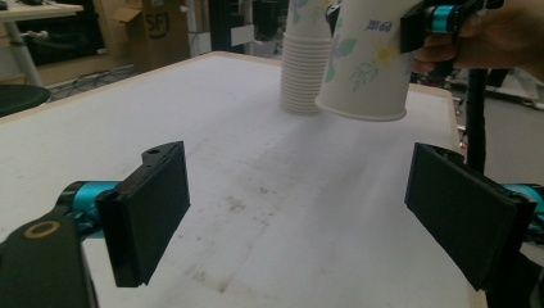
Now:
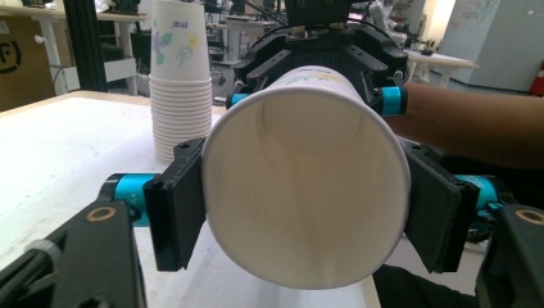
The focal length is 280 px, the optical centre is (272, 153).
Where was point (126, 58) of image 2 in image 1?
[246, 24]
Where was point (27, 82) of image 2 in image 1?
[171, 46]
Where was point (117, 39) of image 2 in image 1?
[239, 6]
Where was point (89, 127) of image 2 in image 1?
[228, 79]
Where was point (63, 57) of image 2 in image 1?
[198, 24]
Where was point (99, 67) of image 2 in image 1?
[227, 32]
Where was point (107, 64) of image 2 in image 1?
[233, 30]
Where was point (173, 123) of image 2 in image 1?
[301, 77]
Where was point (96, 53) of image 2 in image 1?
[226, 19]
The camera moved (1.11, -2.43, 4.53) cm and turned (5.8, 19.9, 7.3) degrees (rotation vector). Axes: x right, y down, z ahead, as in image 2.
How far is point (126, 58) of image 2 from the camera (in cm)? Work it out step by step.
In image 1: (246, 24)
Lens distortion: small
Corrected for the turn = (246, 24) rotated by (-5.8, -19.9, -7.3) degrees = (128, 56)
Shift in x = 128 - 126 = 2 px, too small to triangulate
Depth ≈ 242.6 cm
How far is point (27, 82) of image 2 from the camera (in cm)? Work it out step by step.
In image 1: (171, 46)
Lens distortion: small
Corrected for the turn = (171, 46) rotated by (-5.8, -19.9, -7.3) degrees = (31, 80)
Shift in x = 31 - 27 = 4 px, too small to triangulate
Depth ≈ 200.0 cm
